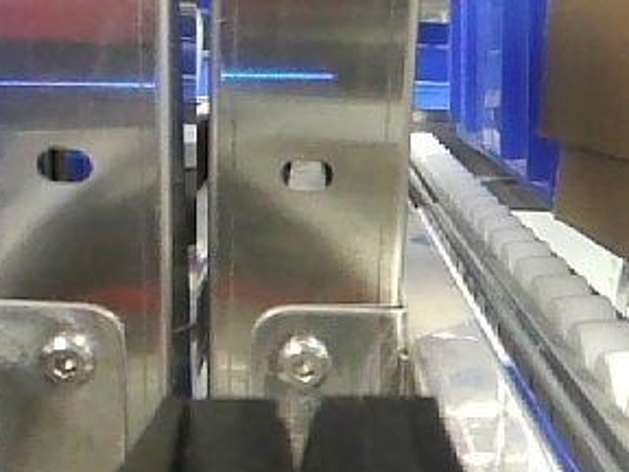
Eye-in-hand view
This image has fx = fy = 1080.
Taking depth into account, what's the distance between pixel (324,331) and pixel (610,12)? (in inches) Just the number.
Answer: 12.8
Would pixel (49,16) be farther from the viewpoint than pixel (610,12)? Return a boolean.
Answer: false
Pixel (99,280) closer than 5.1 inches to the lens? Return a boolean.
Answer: false
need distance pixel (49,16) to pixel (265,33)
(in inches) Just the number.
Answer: 1.9
